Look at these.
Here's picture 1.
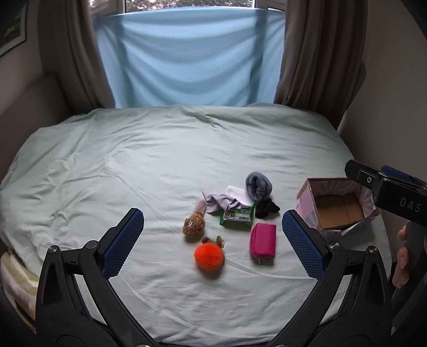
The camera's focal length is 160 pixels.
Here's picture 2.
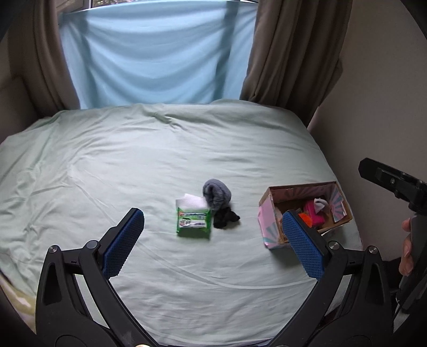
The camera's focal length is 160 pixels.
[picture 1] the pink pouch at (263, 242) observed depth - 41.9 centimeters.
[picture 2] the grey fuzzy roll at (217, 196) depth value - 50.7 centimeters.
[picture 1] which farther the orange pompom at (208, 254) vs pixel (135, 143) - Pixel (135, 143).
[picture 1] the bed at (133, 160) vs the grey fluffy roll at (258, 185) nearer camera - The grey fluffy roll.
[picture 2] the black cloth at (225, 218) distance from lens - 51.0 centimeters.
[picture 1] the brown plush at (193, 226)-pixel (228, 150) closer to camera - The brown plush at (193, 226).
